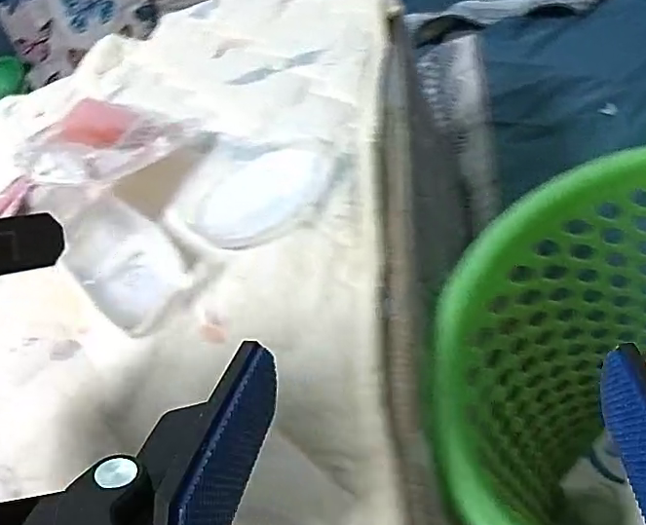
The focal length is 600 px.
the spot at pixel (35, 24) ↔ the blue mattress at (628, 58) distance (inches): 68.6
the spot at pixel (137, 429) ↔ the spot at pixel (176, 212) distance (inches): 6.2
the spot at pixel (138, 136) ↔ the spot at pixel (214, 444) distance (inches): 13.3
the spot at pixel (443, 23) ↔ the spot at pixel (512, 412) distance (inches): 38.2
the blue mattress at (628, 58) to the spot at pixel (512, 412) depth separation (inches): 19.0
